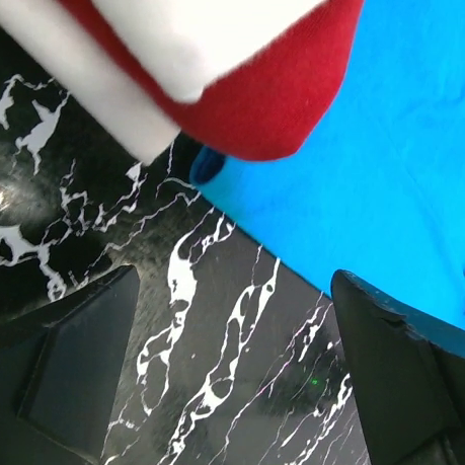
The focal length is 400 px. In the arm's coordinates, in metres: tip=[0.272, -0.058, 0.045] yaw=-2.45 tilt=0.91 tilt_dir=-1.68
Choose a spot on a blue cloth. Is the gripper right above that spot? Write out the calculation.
Blue cloth: pixel (407, 191)
Where the gripper would land: (177, 255)
Gap right in the picture ≈ 0.209 m
Gap up in the picture ≈ 0.005 m
Picture right, in the arm's axes = (cos(yaw), sin(yaw)) = (cos(-2.45), sin(-2.45)) = (-0.770, -0.638)
Picture up, in the arm's axes = (-sin(yaw), cos(yaw)) = (0.638, -0.770)
Move = gap right × picture right + gap up × picture up = 0.209 × (-0.770, -0.638) + 0.005 × (0.638, -0.770) = (-0.158, -0.137) m
Goal = tip + move = (0.272, -0.058) + (-0.158, -0.137) = (0.114, -0.195) m
Length of the move = √((-0.158)² + (-0.137)²) = 0.209 m
Lined up (within 0.02 m)? 0.209 ≥ 0.02, so no
